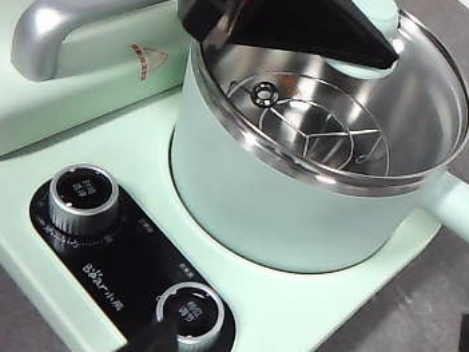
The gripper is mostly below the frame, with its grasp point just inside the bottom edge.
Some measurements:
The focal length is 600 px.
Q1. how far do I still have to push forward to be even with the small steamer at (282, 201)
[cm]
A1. 17.1 centimeters

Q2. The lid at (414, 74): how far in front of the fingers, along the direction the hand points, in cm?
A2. 25.3 centimeters

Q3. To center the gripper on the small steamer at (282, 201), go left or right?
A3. left

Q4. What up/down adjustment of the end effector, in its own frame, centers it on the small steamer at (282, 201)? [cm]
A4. down: 3.9 centimeters

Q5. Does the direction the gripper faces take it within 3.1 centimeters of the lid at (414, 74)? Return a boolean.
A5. false

